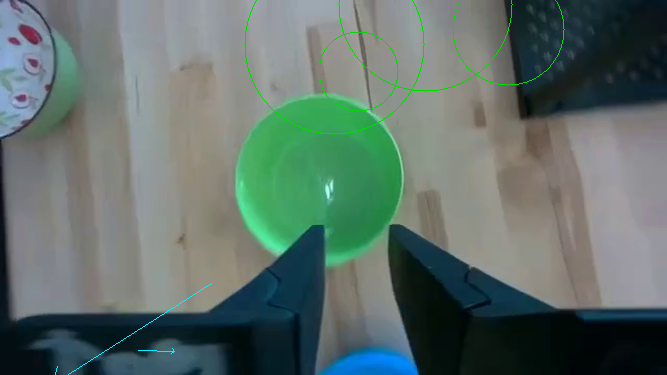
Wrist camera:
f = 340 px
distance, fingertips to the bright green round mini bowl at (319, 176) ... 17.4 cm.
